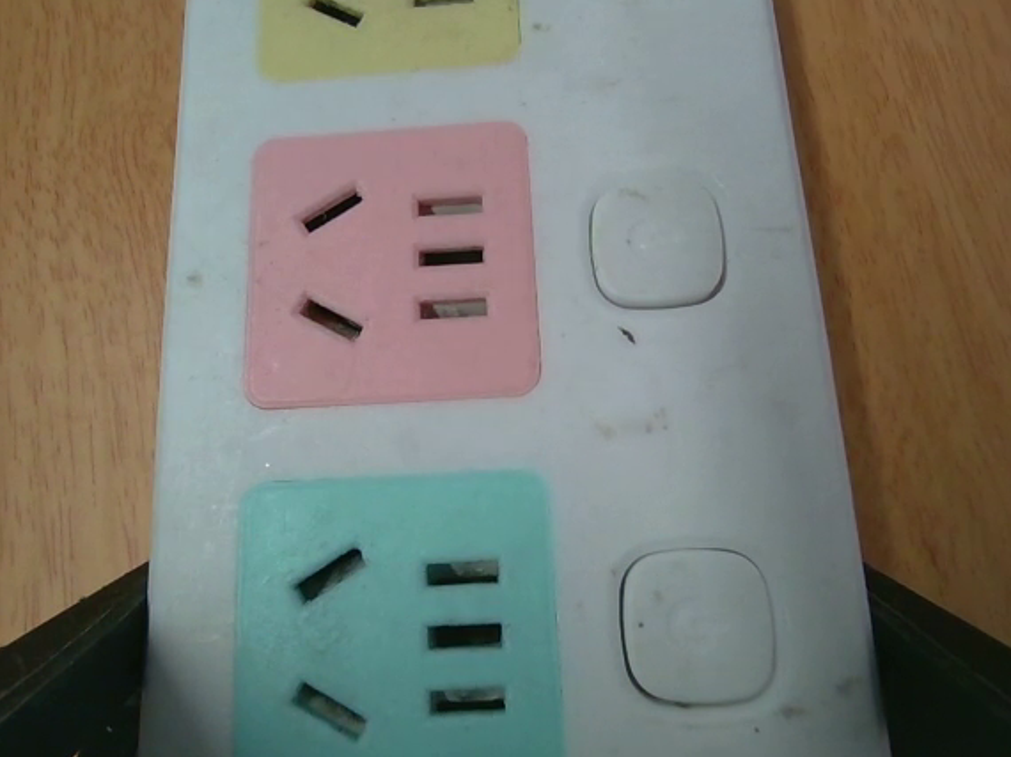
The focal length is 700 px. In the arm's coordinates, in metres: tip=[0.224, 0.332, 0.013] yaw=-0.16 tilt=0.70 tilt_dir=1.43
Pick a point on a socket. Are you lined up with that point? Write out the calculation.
Socket: at (399, 640)
Spot straight below the gripper: (503, 591)
Gap right in the picture: about -0.011 m
Gap up in the picture: about -0.003 m
Picture right, in the arm's axes = (cos(yaw), sin(yaw)) = (cos(-0.16), sin(-0.16)) = (0.987, -0.159)
Picture up, in the arm's axes = (-sin(yaw), cos(yaw)) = (0.159, 0.987)
Move = gap right * picture right + gap up * picture up = -0.011 * (0.987, -0.159) + (-0.003) * (0.159, 0.987) = (-0.011, -0.001) m
New position = tip + move = (0.224, 0.332) + (-0.011, -0.001) = (0.213, 0.331) m
Length of the move = sqrt((-0.011)^2 + (-0.001)^2) = 0.011 m
Lined up (within 0.02 m)? 0.011 < 0.02, so yes
